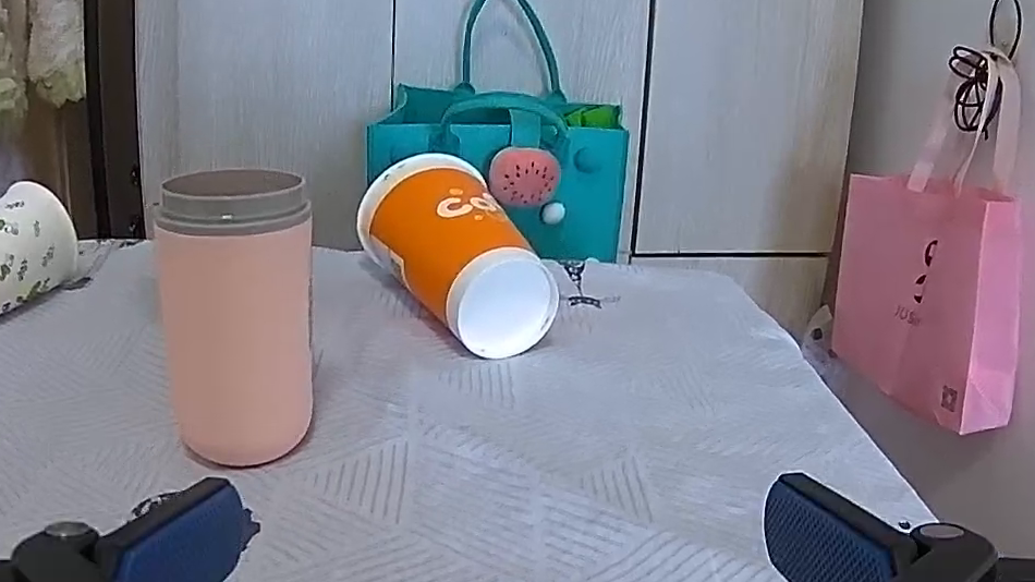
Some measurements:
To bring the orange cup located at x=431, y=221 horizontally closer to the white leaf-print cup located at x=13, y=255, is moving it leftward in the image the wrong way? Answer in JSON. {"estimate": "no"}
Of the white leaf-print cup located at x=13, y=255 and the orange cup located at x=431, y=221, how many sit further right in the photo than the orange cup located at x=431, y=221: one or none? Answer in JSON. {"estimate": "none"}
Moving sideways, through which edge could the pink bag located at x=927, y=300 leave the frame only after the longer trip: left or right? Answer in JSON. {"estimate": "left"}
